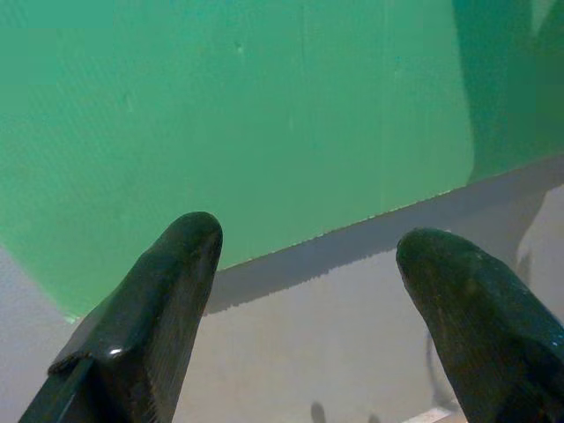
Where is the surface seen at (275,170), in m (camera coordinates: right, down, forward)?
(-0.005, -0.021, 0.187)

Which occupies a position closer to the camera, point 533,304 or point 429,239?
point 533,304

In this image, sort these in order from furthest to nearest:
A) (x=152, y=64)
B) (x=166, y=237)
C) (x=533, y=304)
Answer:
(x=152, y=64) → (x=166, y=237) → (x=533, y=304)

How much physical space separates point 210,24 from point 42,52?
0.223 feet

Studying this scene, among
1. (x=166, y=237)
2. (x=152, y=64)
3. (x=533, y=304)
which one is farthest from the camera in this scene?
(x=152, y=64)

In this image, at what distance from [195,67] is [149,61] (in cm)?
1.9

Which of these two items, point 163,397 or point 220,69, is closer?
point 163,397

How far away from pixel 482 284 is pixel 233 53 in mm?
138

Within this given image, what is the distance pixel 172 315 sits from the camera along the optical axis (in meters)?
0.07

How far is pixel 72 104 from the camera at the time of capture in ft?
0.50

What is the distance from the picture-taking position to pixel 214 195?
0.18 m

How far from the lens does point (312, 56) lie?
0.17 m

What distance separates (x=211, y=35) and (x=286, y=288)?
0.620 ft

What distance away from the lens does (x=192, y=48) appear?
15.4 cm

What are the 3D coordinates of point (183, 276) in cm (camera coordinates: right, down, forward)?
(-2.0, 1.3, 7.1)

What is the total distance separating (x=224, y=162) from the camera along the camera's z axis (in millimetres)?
178

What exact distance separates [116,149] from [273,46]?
0.09 metres

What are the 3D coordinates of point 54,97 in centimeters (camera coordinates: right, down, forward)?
(-9.7, -4.7, 15.0)

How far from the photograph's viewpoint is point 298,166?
0.624 feet

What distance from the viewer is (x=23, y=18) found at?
0.14m

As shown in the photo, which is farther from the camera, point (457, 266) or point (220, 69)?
point (220, 69)

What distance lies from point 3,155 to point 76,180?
0.03 m

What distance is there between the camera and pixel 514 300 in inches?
2.48
